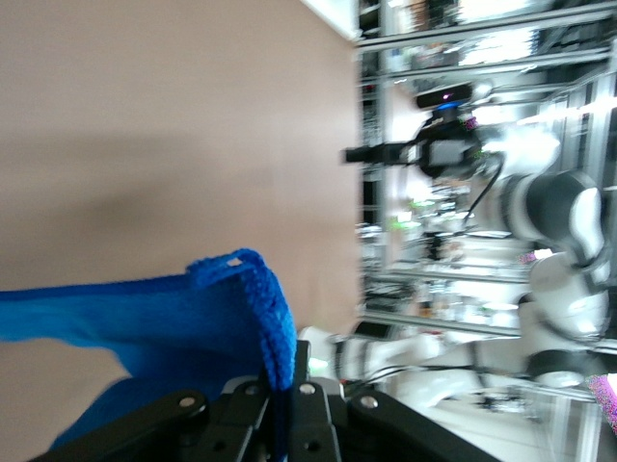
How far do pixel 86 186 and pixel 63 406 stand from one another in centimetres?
26.5

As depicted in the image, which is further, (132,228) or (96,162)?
(132,228)

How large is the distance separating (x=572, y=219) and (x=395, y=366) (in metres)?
0.701

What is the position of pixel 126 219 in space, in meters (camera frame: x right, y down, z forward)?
(-0.254, -0.021, 0.512)

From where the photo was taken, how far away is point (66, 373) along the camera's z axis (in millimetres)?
439

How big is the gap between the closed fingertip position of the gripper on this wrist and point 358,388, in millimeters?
862

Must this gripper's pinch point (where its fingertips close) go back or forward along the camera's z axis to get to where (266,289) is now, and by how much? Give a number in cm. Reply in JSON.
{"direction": "back", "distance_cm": 3.1}

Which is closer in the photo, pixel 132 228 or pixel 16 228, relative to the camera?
pixel 16 228

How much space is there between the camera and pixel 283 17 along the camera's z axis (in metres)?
0.906

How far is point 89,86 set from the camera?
453 millimetres

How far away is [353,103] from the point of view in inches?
57.56

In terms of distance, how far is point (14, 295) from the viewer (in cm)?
16.8

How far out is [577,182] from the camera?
0.414m

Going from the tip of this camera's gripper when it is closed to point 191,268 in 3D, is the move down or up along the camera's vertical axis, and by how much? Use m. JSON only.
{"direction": "up", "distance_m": 0.050}

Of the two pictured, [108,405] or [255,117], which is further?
[255,117]

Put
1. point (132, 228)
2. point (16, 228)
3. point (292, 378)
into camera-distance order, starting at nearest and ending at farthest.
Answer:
1. point (292, 378)
2. point (16, 228)
3. point (132, 228)

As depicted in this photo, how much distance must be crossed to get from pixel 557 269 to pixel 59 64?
699mm

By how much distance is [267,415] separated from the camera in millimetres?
118

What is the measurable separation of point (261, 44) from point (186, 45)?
25.7 cm

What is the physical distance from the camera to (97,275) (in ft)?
1.552

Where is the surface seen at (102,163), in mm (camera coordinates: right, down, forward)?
(-267, -92, 475)

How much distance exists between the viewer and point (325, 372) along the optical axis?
1.026 meters

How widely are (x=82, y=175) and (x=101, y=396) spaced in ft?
1.197

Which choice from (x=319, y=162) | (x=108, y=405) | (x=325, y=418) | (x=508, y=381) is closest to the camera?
(x=325, y=418)

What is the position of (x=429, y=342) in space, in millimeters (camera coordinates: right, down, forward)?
(326, 296, 1030)

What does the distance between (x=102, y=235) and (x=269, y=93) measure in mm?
526

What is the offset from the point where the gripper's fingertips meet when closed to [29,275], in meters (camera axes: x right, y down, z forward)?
(-0.293, -0.018, 0.234)
